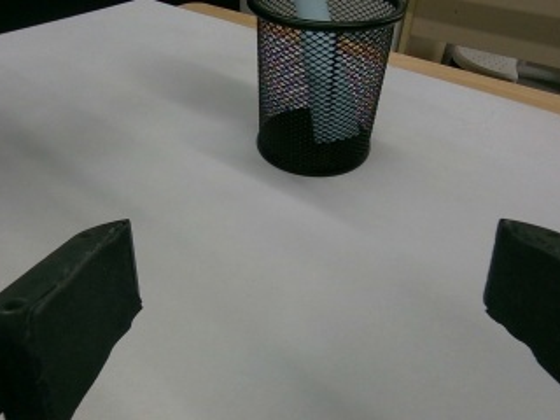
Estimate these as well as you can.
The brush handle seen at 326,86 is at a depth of 215 mm.
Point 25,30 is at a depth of 457 mm.
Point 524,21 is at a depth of 1154 mm.
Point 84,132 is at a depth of 291 mm.
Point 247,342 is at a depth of 168 mm.
